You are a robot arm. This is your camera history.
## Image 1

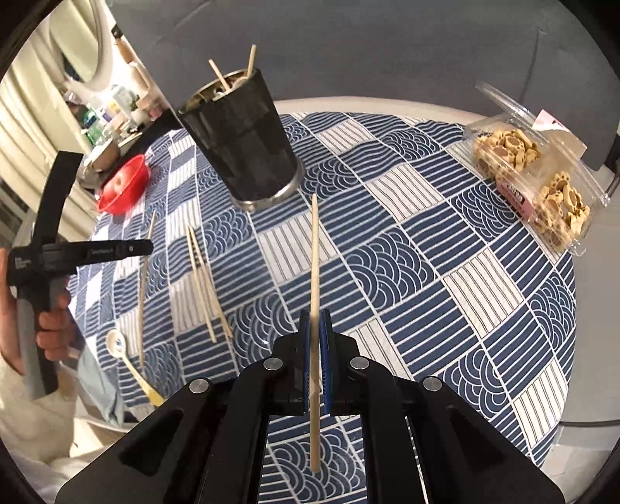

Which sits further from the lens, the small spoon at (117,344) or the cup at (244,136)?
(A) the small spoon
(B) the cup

A

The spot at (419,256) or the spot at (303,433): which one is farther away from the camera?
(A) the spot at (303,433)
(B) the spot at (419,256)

B

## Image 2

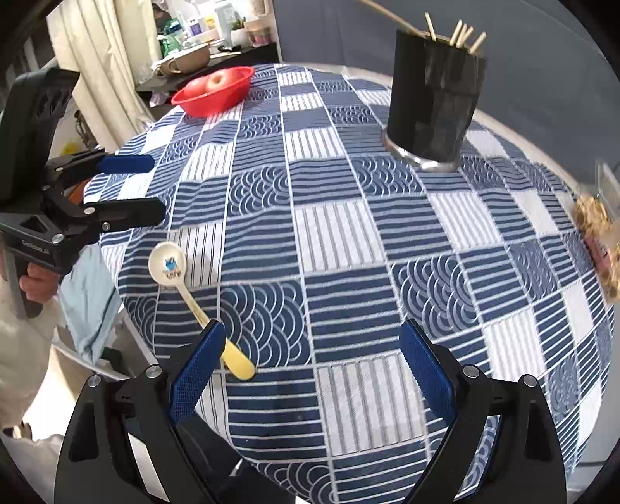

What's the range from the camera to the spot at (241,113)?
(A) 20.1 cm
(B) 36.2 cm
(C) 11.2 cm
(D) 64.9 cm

B

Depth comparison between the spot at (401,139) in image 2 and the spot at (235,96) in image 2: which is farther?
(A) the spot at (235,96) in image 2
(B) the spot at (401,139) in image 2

A

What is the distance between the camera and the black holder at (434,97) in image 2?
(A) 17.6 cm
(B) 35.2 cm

A

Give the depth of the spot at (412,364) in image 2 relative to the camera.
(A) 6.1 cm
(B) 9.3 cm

B

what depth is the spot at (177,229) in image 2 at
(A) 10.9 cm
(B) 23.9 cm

B

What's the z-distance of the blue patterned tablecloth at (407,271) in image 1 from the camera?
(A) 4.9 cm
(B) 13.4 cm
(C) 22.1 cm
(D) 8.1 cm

C

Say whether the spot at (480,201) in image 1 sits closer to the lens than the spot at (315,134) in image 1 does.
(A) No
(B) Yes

B

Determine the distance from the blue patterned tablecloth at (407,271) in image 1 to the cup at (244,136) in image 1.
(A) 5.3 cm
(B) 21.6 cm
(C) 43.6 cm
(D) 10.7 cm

B

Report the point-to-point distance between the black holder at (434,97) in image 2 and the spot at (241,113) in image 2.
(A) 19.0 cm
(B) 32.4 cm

B

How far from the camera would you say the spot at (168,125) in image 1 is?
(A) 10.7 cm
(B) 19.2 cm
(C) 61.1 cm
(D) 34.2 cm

C

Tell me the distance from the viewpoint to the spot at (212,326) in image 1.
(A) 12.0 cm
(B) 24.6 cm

B

